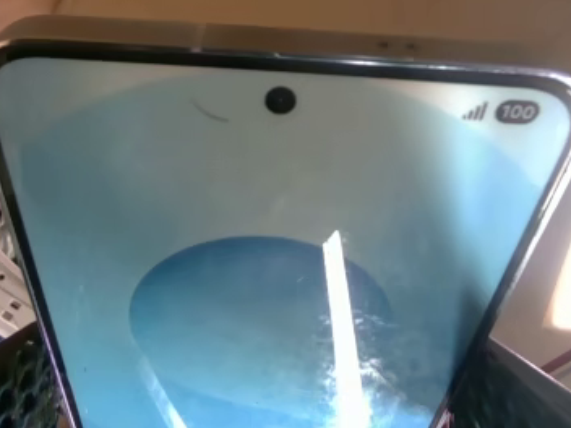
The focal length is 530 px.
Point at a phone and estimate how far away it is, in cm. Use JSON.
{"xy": [281, 187], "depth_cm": 7.1}
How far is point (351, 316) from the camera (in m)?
0.085
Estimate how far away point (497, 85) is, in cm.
6.3
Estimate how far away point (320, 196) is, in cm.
7.2
